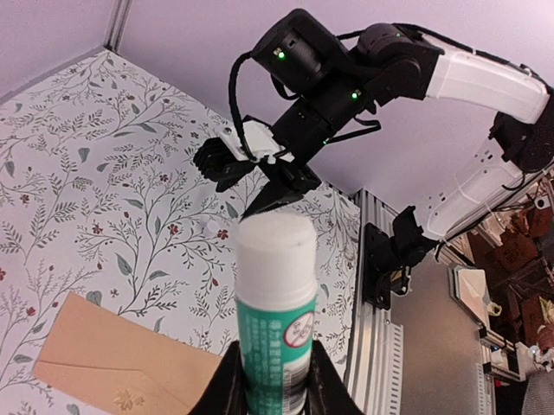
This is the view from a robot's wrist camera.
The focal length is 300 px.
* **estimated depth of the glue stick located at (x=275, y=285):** 0.06 m.
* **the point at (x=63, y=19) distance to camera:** 0.39 m.
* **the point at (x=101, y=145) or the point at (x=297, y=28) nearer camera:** The point at (x=297, y=28).
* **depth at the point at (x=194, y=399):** 0.27 m.
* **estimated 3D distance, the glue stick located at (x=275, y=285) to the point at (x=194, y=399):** 0.31 m.
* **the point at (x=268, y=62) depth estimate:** 0.25 m.
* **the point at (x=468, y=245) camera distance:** 0.93 m.
